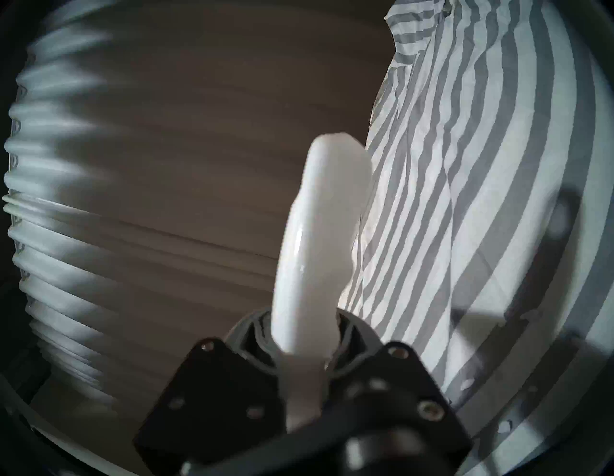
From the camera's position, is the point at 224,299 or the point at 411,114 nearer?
the point at 411,114

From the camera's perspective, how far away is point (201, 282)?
3.608 ft

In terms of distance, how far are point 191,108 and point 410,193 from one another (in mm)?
1008

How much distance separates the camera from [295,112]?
2.972 feet

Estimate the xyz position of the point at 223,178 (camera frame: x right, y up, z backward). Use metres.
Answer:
(-0.343, 0.250, -0.983)

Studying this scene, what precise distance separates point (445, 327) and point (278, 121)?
0.96 meters

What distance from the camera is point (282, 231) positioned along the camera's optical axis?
104.2 cm

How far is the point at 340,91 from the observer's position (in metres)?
0.88

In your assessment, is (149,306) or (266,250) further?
(149,306)

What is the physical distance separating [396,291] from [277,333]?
16.4 centimetres

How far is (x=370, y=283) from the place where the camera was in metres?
0.28

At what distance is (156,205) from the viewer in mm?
1017

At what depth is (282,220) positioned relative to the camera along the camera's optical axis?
1031mm

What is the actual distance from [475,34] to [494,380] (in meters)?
0.24

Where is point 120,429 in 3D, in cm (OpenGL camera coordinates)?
(-171.1, -179.9, -162.2)

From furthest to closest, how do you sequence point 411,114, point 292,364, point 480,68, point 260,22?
point 260,22
point 411,114
point 480,68
point 292,364

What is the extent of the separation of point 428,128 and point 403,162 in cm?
4.6

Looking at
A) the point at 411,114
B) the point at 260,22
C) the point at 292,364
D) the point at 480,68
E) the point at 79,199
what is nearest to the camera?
the point at 292,364

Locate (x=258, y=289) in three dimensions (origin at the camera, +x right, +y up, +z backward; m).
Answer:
(-0.216, -0.251, -1.101)

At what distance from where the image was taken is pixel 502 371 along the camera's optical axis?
0.291 feet

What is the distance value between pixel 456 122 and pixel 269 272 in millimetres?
973

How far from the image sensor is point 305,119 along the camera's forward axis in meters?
0.92

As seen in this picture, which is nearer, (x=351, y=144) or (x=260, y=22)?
(x=351, y=144)
